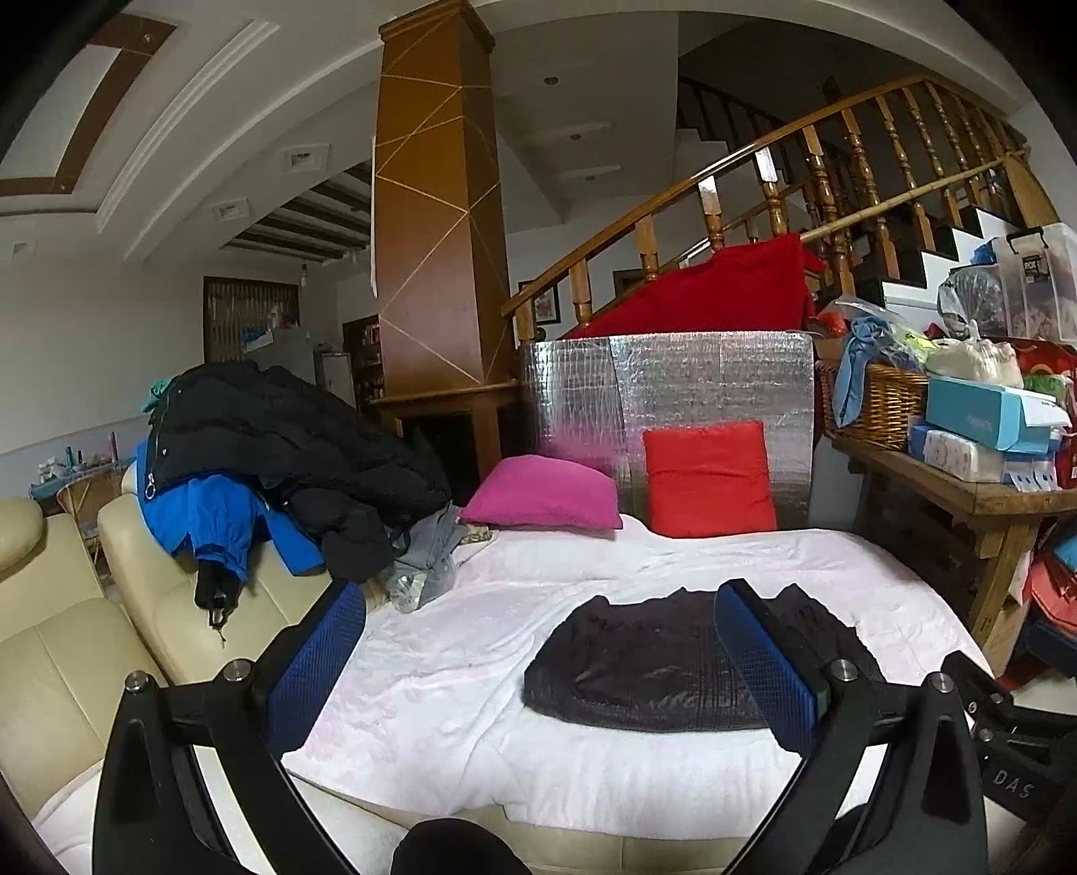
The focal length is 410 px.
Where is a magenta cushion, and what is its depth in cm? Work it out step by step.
Position in the image: (529, 490)
Endpoints: (478, 488), (616, 495)
Apparent size = sqrt((616 - 478)^2 + (495 - 488)^2) = 138 px
True size: about 35.8 cm
Depth = focal length * true size / apparent size = 410 * 35.8 / 138 = 106.4 cm
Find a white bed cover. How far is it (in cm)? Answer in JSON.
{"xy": [424, 724], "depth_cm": 50.4}
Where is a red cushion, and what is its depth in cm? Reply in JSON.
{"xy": [708, 478], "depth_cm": 116.4}
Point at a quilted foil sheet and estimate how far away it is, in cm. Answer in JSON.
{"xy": [596, 393], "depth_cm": 134.3}
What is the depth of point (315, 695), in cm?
7.6
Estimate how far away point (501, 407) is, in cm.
130.1
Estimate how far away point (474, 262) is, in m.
1.164
